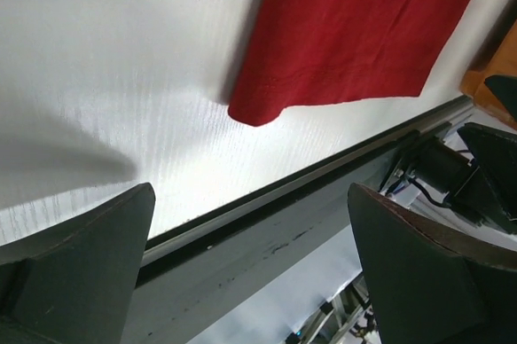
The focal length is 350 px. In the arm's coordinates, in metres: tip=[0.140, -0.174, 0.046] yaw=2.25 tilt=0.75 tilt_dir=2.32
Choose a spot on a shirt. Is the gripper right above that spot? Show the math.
Shirt: at (366, 11)
Where the gripper would land: (199, 146)
Error right in the image ≈ 0.107 m
Error up in the image ≈ 0.034 m
Image right, in the arm's axes = (cos(yaw), sin(yaw)) = (cos(2.25), sin(2.25)) = (-0.628, 0.778)
Image up, in the arm's axes = (-sin(yaw), cos(yaw)) = (-0.778, -0.628)
Move = error right * image right + error up * image up = 0.107 * (-0.628, 0.778) + 0.034 * (-0.778, -0.628) = (-0.094, 0.062) m
Target = tip + move = (0.140, -0.174) + (-0.094, 0.062) = (0.046, -0.112) m
Distance to move = sqrt((-0.094)^2 + 0.062^2) = 0.113 m
Lined up (within 0.02 m)? 0.113 >= 0.02, so no
